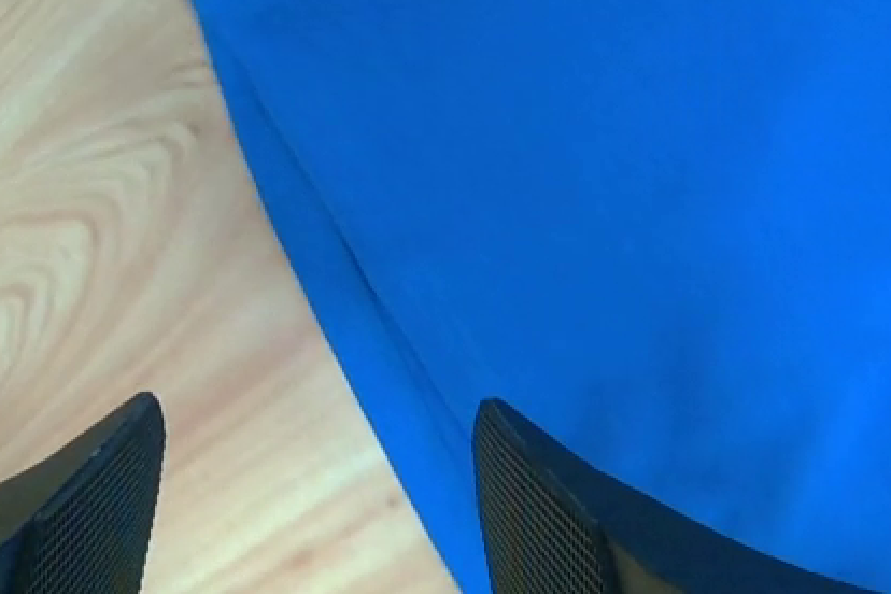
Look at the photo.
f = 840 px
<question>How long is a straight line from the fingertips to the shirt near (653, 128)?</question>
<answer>12.9cm</answer>
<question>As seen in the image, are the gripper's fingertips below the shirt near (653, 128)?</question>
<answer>yes</answer>
